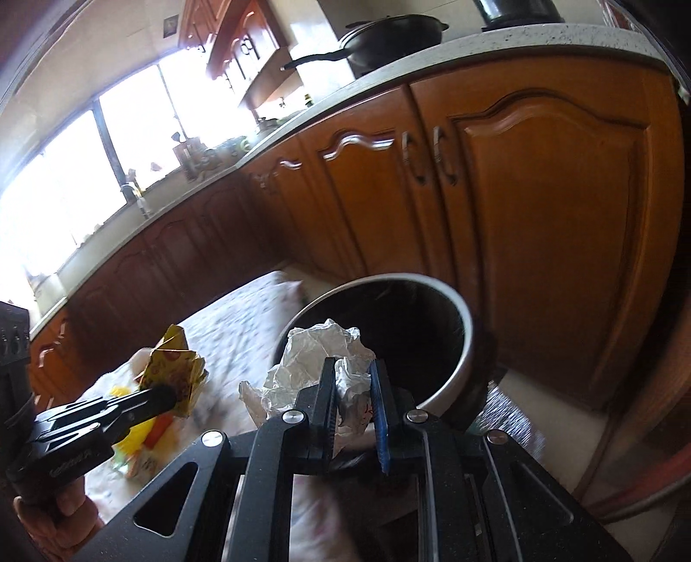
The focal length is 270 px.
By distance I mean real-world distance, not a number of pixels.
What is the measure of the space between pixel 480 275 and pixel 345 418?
510 mm

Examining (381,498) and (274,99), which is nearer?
(381,498)

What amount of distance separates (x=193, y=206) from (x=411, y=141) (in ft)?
4.53

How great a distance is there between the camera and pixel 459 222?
1.579 feet

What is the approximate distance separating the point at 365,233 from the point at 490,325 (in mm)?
440

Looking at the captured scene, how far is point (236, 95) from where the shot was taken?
1377 mm

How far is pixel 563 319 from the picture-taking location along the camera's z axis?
39.2 cm

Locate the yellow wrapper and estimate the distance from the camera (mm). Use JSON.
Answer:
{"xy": [173, 368], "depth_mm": 158}

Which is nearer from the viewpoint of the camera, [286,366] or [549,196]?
[286,366]

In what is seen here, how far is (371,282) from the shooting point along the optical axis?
32.5cm

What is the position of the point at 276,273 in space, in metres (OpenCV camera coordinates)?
(-0.203, -0.062, 0.702)

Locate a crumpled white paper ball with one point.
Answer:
(320, 350)

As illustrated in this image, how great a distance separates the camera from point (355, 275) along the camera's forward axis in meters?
1.01

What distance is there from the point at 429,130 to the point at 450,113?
5.9 centimetres

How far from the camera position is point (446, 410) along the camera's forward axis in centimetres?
17.8

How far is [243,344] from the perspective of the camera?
0.36m

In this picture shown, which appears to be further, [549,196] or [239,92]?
[239,92]

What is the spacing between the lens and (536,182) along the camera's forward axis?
303 mm

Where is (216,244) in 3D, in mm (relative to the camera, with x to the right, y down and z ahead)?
(-826, -316, 1457)
